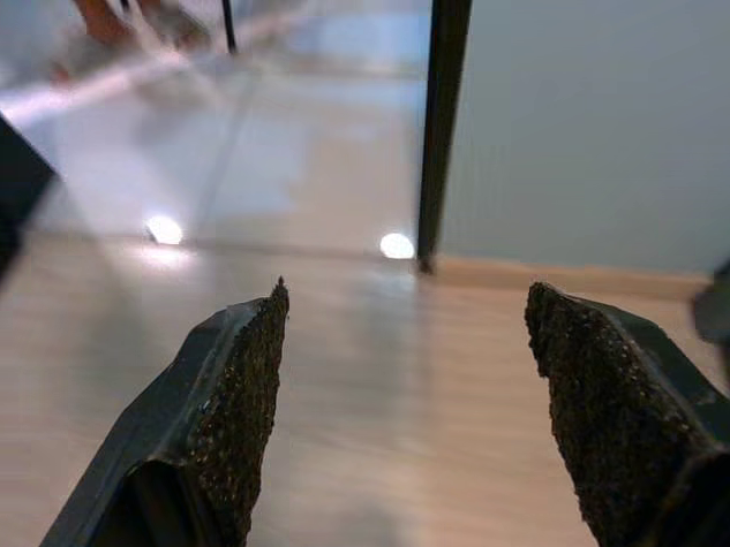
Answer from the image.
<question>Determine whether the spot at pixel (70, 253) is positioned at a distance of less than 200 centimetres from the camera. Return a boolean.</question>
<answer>True</answer>
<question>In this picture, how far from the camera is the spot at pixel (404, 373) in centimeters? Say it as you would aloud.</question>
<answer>Seventy-seven centimetres.</answer>
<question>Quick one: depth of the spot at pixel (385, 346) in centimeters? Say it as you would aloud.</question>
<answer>Eighty centimetres.</answer>
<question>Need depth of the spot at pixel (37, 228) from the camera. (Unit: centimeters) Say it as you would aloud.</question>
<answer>Ninety-eight centimetres.</answer>
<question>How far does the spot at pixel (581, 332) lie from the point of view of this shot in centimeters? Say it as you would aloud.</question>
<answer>Eight centimetres.</answer>
